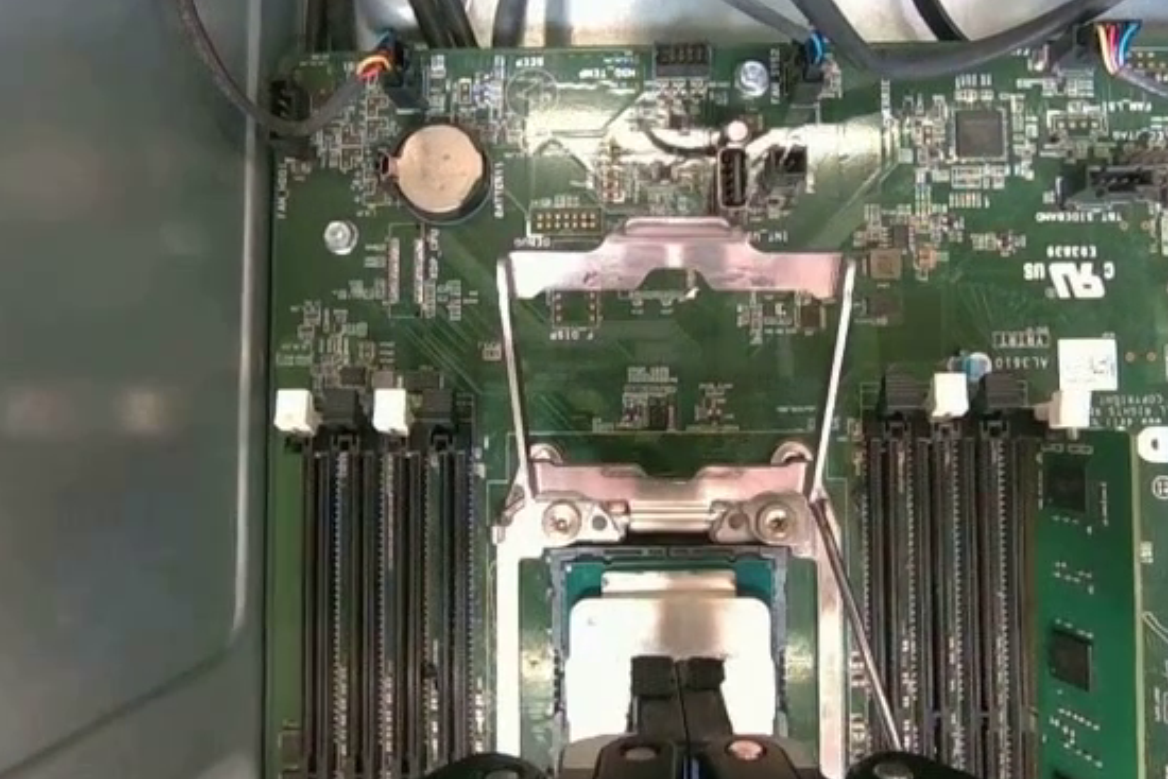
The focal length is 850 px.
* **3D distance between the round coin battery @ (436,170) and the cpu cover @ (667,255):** 5.5 cm
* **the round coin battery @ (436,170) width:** 2.0 cm
